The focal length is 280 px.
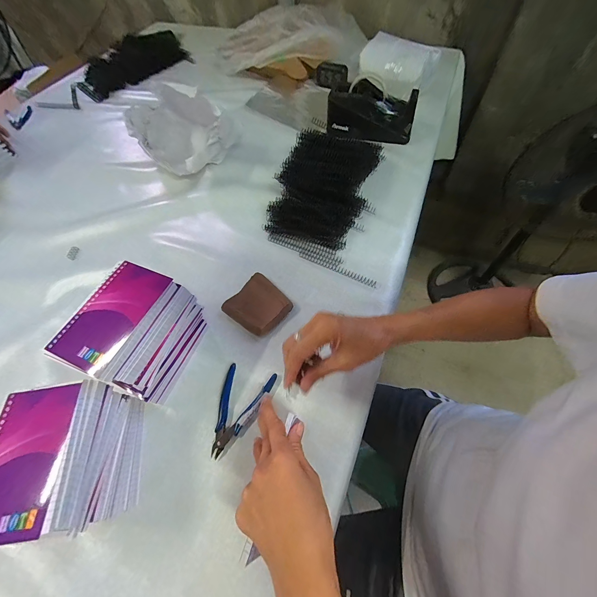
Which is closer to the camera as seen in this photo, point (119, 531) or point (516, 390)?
point (119, 531)

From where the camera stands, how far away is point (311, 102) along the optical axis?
0.814 meters

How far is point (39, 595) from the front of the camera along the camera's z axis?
294 millimetres

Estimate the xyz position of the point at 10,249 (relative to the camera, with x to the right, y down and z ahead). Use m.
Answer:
(-0.593, -0.100, 0.569)

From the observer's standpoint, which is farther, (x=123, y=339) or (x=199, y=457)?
(x=199, y=457)

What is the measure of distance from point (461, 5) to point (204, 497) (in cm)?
146.7

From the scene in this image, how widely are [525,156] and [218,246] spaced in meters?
0.863

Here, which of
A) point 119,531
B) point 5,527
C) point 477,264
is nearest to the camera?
point 5,527

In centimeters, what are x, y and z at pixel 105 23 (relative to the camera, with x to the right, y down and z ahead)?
(-105.1, -149.8, 150.4)

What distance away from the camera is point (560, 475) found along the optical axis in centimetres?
22.6

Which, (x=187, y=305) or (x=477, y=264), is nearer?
(x=187, y=305)

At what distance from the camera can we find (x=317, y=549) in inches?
8.25

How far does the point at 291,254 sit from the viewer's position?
1.704ft

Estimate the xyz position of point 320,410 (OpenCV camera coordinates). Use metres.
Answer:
(0.030, 0.151, 0.373)

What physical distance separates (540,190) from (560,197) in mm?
62

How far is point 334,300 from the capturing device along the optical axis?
1.530 ft

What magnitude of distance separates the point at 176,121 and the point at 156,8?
123.3 centimetres

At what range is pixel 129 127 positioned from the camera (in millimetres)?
610

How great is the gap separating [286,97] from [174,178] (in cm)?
44.3

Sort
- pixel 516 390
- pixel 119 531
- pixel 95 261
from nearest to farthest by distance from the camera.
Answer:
pixel 119 531 < pixel 95 261 < pixel 516 390

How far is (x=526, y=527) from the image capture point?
9.44 inches

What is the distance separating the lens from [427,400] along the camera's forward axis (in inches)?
20.97

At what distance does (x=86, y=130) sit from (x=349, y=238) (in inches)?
34.11
